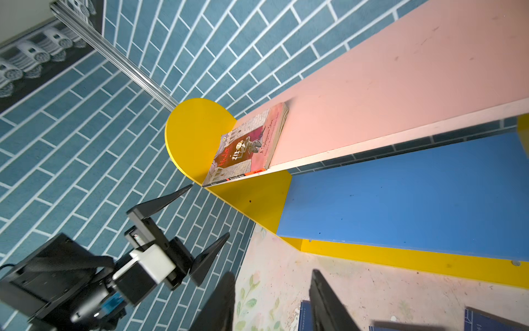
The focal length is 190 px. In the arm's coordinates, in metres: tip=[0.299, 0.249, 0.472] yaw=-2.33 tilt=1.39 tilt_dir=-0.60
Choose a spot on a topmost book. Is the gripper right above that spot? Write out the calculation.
Topmost book: at (245, 152)
Spot straight below the gripper: (325, 308)
Error right in the picture ≈ -0.092 m
Error up in the picture ≈ 0.239 m
Picture right, in the arm's axes = (cos(yaw), sin(yaw)) = (cos(-2.33), sin(-2.33)) = (-0.688, -0.725)
Picture up, in the arm's axes = (-sin(yaw), cos(yaw)) = (0.725, -0.688)
Move = error right · picture right + error up · picture up = -0.092 · (-0.688, -0.725) + 0.239 · (0.725, -0.688) = (0.237, -0.098) m
New position = tip + move = (0.299, 0.249) + (0.237, -0.098) = (0.536, 0.151) m
Distance to move = √(0.237² + (-0.098)²) = 0.256 m
Lined up (within 0.02 m)? 0.256 ≥ 0.02, so no
